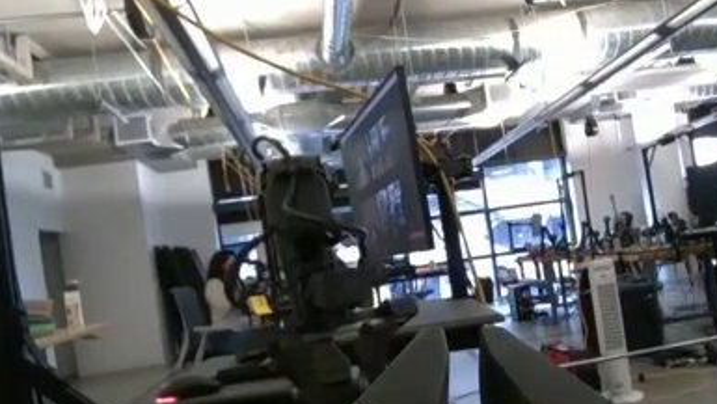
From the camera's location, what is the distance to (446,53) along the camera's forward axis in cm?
456.4

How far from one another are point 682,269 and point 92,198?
16.577ft

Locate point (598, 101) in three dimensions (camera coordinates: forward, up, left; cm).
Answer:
(549.3, 93.1, -223.9)

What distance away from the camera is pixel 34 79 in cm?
428.7

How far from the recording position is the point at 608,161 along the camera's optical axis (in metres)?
5.387

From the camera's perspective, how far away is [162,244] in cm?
545.9

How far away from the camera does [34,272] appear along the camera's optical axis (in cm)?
519.1

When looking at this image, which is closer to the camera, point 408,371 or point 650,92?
point 408,371

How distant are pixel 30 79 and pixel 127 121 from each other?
94.4 centimetres

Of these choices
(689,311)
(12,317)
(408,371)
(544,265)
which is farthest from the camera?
(544,265)

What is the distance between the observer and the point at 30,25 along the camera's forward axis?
13.234 feet

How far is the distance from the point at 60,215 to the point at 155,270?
981mm

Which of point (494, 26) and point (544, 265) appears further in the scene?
point (544, 265)

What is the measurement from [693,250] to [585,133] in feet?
5.517

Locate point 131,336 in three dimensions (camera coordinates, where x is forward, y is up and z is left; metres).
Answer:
(5.314, -1.167, 1.944)

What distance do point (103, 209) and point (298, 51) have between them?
95.36 inches

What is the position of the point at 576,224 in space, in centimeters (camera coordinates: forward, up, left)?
(527.2, -20.2, -196.7)

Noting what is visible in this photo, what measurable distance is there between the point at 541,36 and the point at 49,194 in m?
4.329

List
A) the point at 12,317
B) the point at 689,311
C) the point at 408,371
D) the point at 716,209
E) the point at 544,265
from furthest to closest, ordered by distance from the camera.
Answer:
the point at 544,265, the point at 689,311, the point at 716,209, the point at 12,317, the point at 408,371

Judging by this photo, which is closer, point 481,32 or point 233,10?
point 233,10

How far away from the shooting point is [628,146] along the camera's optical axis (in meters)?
5.394

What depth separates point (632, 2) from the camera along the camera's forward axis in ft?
14.762

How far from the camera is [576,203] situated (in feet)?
17.425
